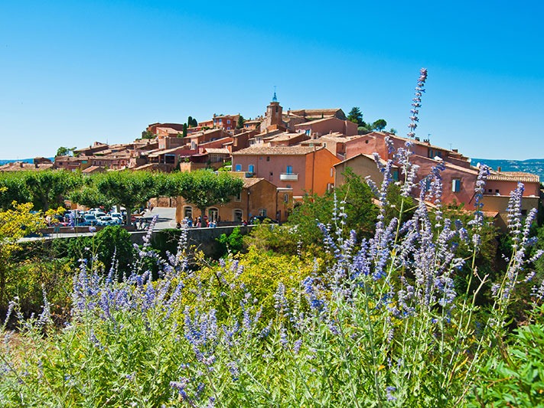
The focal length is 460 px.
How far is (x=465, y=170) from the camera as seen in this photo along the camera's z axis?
34287 mm

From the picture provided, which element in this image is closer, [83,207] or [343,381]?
[343,381]

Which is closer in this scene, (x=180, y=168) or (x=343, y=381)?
(x=343, y=381)

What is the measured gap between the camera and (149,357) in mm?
4799

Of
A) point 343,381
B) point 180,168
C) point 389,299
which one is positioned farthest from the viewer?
point 180,168

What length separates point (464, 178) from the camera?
113 ft

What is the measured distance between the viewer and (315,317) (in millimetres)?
3572

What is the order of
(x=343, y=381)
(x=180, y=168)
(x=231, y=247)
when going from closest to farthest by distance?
(x=343, y=381) → (x=231, y=247) → (x=180, y=168)

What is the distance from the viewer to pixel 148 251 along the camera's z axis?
6.35 m

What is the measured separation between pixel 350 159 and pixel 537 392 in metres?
34.4

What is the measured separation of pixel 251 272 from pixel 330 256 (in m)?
6.43

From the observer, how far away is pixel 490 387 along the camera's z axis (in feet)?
8.95

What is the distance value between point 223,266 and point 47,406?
6.06 m

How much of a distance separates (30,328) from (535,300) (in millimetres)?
5675

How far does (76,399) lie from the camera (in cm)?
491

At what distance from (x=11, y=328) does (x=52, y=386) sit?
9855mm

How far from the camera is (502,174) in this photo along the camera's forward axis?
38752 millimetres

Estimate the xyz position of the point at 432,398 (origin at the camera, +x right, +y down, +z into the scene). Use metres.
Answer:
(1.18, 1.42, 3.34)

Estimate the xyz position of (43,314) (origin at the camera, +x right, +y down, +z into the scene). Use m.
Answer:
(-2.89, 1.40, 5.86)

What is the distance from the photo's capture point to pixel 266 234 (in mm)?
26386

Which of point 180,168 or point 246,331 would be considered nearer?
point 246,331

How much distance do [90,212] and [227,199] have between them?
44.5 ft

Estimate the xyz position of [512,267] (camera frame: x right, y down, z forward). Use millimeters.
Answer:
(2214, 585, 4181)
